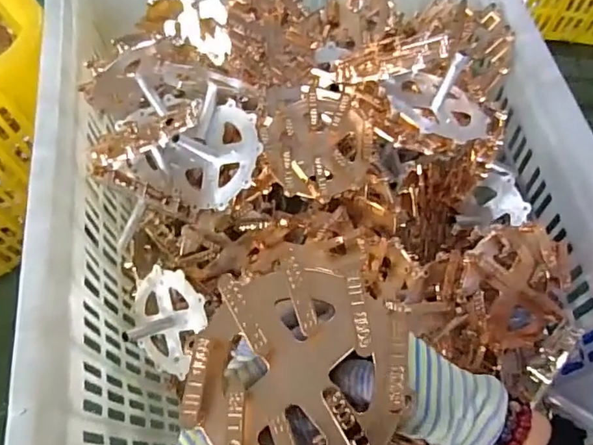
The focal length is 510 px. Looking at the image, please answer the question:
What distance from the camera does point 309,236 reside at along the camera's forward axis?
25.06 inches

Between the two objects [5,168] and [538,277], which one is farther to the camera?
[5,168]

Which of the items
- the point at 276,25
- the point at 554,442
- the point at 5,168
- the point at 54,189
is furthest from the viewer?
the point at 5,168

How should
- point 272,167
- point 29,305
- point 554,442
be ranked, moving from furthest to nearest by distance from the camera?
point 272,167, point 29,305, point 554,442

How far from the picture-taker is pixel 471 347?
0.52 meters

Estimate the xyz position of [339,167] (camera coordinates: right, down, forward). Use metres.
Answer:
(0.050, -0.062, 0.581)

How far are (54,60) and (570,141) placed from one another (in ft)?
1.93

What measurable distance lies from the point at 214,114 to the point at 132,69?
11.7 centimetres

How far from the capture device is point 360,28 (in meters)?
0.74

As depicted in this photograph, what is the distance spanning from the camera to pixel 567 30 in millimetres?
1094

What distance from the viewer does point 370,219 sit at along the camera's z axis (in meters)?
0.62

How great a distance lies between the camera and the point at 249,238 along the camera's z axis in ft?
2.13

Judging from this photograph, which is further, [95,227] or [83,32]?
[83,32]

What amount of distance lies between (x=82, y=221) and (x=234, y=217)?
0.17 meters

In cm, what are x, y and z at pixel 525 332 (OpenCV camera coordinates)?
(25.6, 12.3, 55.5)

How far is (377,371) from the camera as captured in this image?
0.990 feet

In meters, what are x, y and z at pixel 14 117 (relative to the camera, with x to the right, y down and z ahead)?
(-0.372, -0.139, 0.684)

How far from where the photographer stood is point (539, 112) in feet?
1.93

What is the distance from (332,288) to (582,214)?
355 millimetres

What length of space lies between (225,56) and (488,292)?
0.46 meters

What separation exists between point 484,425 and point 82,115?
1.800ft

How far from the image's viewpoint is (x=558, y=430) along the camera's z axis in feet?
1.04

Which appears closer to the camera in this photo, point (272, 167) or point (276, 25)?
point (272, 167)
